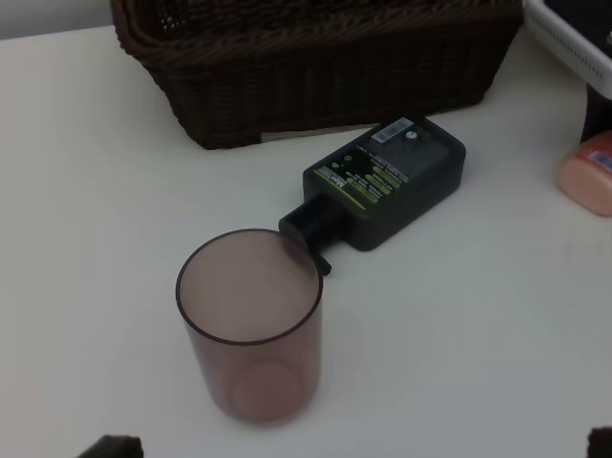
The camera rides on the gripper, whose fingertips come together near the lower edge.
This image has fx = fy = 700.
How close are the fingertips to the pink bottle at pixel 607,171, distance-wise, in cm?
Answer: 40.5 centimetres
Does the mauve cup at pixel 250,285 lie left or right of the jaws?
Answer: Left
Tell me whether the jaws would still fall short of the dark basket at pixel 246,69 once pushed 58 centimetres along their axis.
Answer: No
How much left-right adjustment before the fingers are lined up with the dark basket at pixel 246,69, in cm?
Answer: 6.5 centimetres to the left
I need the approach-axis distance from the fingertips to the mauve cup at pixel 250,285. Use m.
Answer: 0.244 metres
